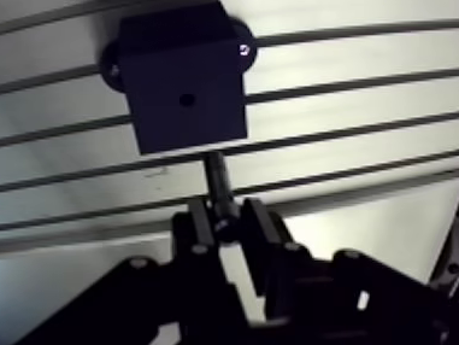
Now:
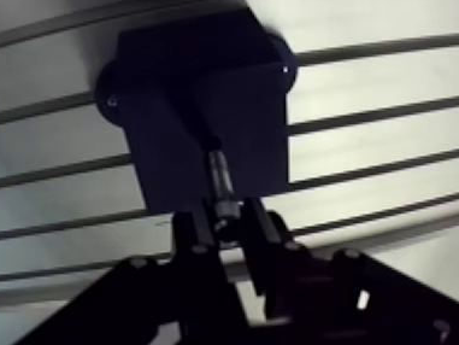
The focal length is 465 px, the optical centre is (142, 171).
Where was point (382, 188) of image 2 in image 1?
[335, 152]
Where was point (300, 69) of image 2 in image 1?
[259, 49]
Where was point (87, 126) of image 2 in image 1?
[93, 91]
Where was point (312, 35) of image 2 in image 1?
[270, 23]
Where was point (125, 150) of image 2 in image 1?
[126, 111]
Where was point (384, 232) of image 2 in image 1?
[339, 191]
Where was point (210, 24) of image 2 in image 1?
[189, 14]
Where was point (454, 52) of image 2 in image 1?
[393, 38]
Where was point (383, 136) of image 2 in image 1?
[333, 107]
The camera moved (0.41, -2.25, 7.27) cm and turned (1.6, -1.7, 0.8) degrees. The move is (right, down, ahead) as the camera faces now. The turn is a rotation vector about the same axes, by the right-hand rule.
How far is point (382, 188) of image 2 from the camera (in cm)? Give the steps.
Same point in image 1: (335, 152)
Lens distortion: too large to triangulate
Depth ≈ 32.4 cm
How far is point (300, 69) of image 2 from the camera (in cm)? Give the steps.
Same point in image 1: (259, 49)
Lens distortion: too large to triangulate
Depth ≈ 26.3 cm
